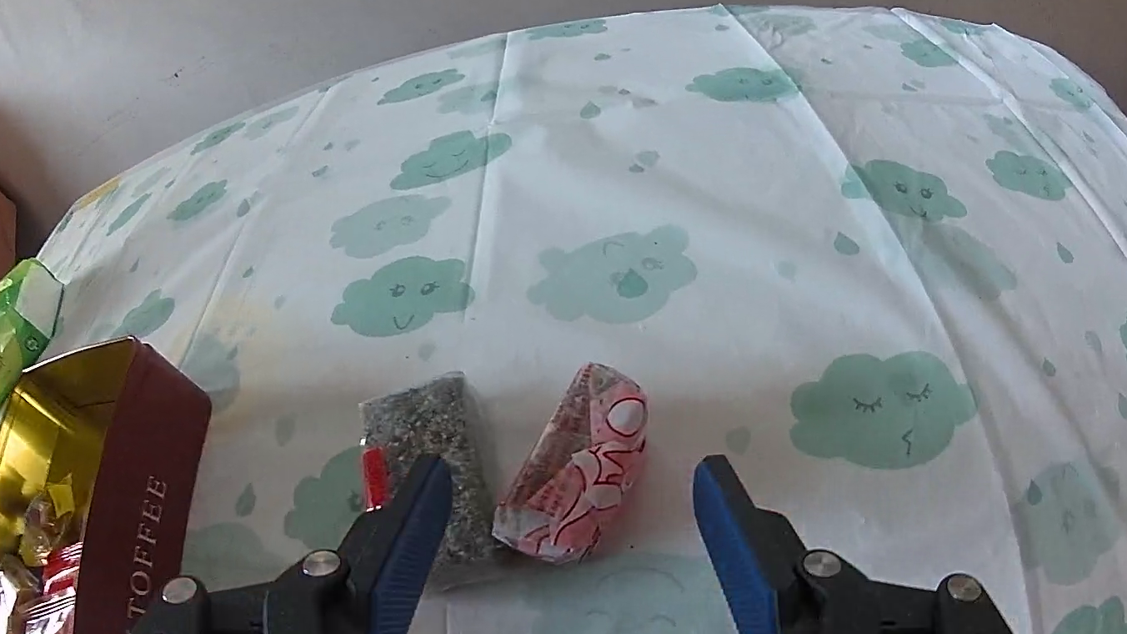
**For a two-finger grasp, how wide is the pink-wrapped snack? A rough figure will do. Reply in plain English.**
From the image, the width of the pink-wrapped snack is estimated at 26 millimeters.

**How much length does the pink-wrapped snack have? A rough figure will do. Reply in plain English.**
At full length, the pink-wrapped snack measures close to 52 millimeters.

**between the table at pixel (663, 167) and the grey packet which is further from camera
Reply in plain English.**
Ranking the table and the grey packet by depth, the farther comes out as the table.

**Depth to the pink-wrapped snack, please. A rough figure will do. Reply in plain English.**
The pink-wrapped snack has a depth from the camera of 121 millimeters.

